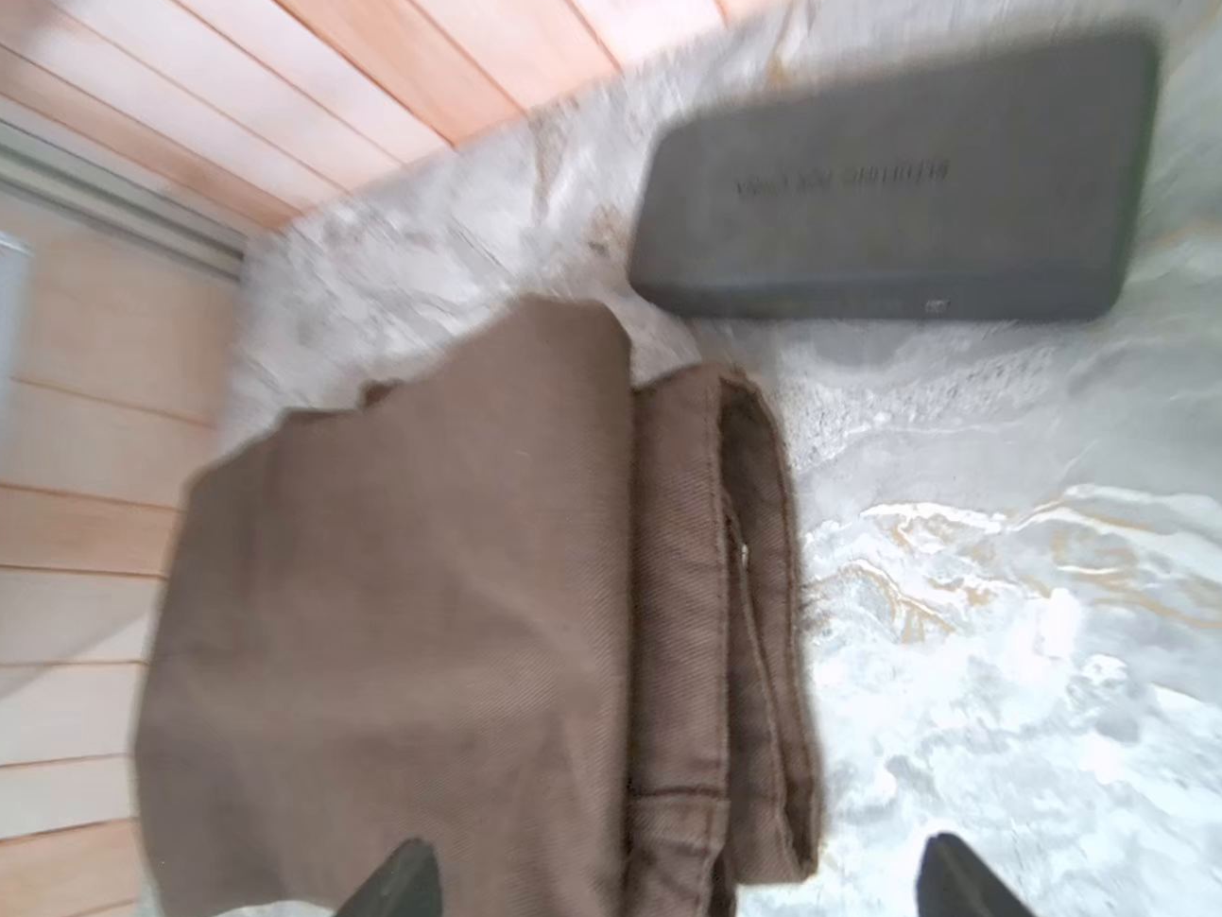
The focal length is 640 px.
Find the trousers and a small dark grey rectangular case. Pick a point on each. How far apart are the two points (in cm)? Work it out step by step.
Trousers: pixel (398, 643), depth: about 24.8 cm
Small dark grey rectangular case: pixel (889, 180), depth: about 18.9 cm
Gap in the image plane: about 22.1 cm
Depth gap = 24.8 - 18.9 = 5.9 cm
Total distance = sqrt(gap in the image plane^2 + depth gap^2) = sqrt(22.1^2 + 5.9^2) = 22.9 cm
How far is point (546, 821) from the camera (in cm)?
20.3
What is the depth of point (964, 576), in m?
0.193
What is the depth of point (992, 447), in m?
0.193
